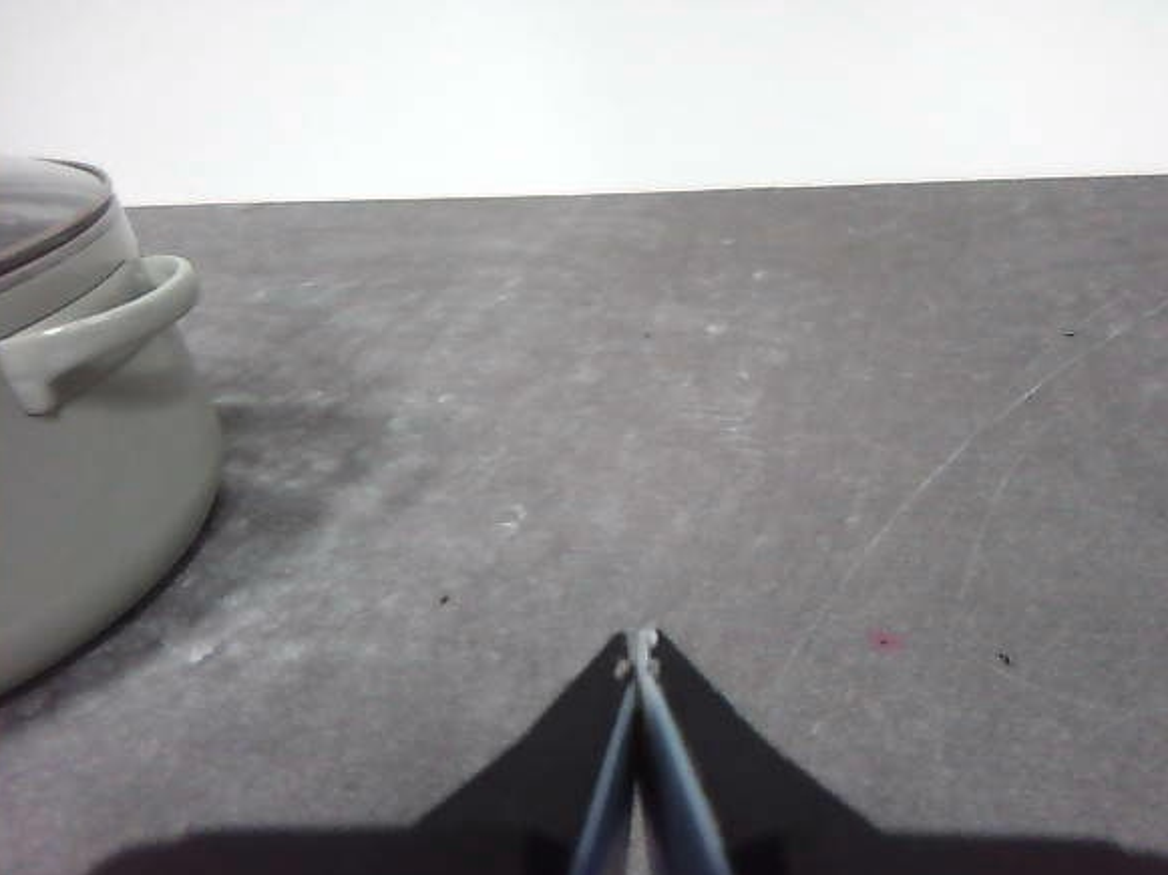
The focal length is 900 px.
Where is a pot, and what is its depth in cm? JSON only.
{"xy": [103, 437], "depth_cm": 30.4}
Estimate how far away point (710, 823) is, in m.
0.08
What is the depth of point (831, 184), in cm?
75.2
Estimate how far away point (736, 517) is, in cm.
36.9
